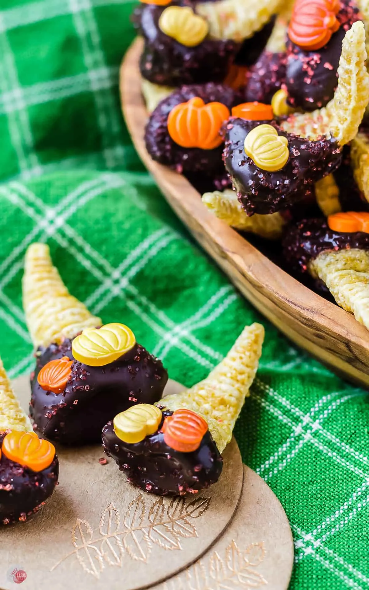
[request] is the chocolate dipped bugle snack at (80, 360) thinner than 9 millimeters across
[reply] No
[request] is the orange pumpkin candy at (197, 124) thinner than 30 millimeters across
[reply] Yes
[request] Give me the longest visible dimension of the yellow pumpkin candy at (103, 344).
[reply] About 12 millimeters
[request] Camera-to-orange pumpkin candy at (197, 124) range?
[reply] About 195 millimeters
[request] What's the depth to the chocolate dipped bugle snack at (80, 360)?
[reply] About 174 millimeters
